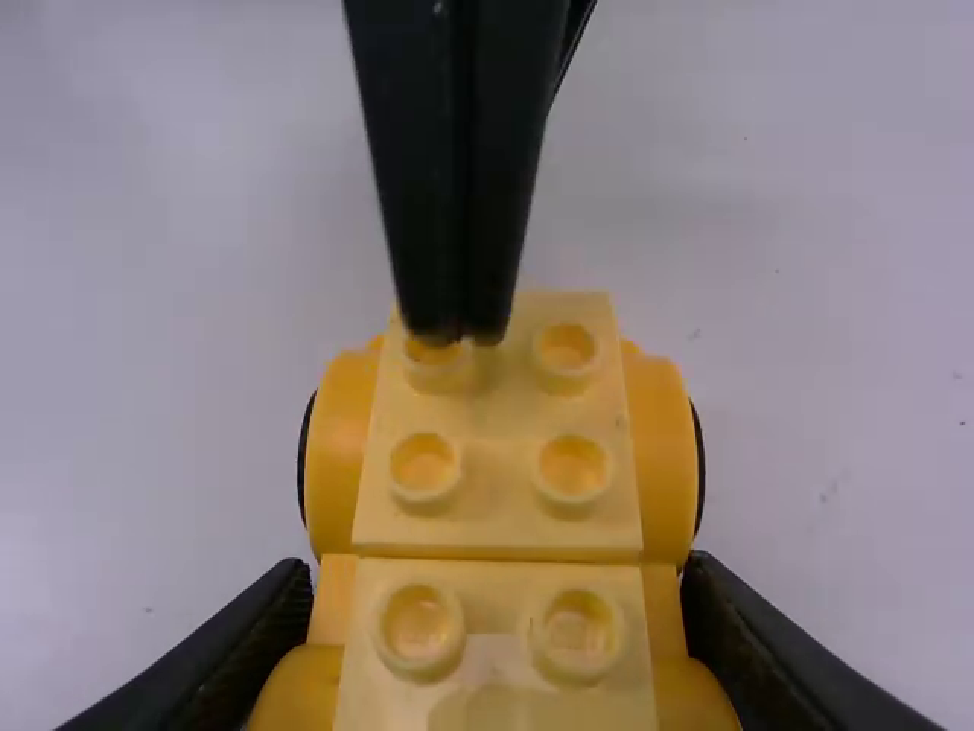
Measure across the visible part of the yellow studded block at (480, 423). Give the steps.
Real span ≈ 3.3 cm
Edge pixels: (372, 421), (629, 428)
Span in the image = √((629 - 372)² + (428 - 421)²) = 257 px
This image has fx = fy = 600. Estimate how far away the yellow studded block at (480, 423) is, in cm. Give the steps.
Depth = focal length · real span / span in the image = 600 · 3.3 / 257 = 7.7 cm
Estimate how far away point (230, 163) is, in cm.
17.0
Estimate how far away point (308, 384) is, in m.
0.129
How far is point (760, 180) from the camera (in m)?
0.161
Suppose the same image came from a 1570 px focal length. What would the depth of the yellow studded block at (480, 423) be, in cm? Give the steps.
Depth = focal length · real span / span in the image = 1570 · 3.3 / 257 = 20.2 cm
